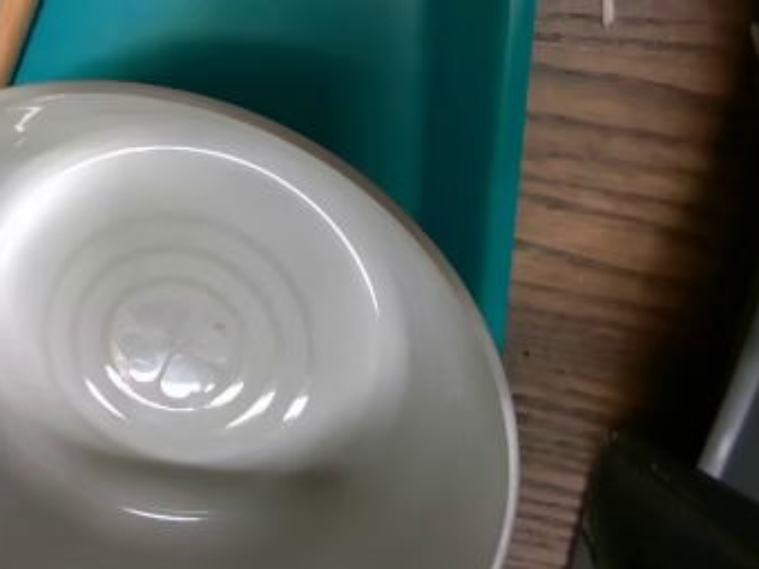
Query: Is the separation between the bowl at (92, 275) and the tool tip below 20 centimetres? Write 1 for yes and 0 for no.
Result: 1
